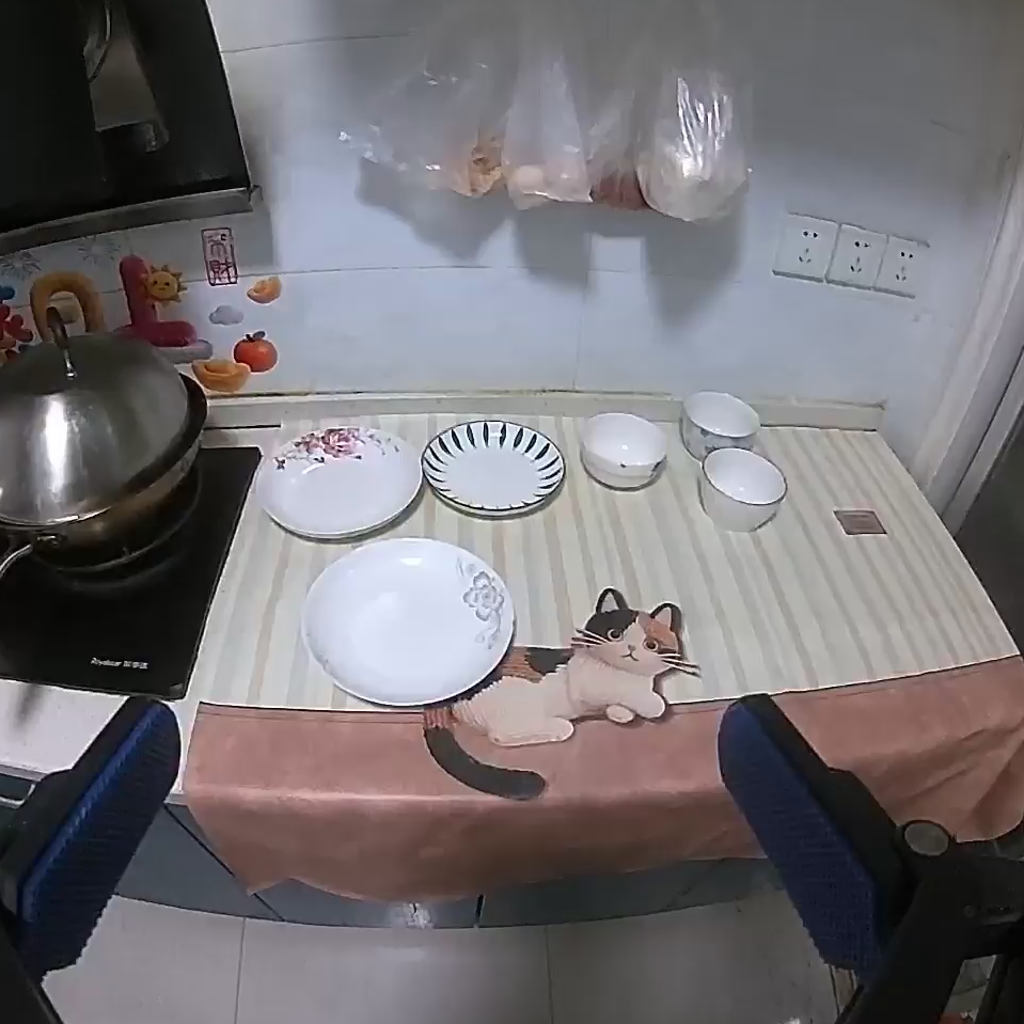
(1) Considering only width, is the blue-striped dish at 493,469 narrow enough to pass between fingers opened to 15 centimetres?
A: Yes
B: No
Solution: B: No
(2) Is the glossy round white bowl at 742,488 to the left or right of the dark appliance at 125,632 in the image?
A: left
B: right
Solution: B: right
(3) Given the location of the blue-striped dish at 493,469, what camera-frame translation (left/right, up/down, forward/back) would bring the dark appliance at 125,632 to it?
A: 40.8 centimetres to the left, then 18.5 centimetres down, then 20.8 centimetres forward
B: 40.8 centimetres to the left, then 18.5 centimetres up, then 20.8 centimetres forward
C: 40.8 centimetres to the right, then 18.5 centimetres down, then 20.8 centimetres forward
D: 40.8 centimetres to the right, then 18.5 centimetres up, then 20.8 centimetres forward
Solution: D: 40.8 centimetres to the right, then 18.5 centimetres up, then 20.8 centimetres forward
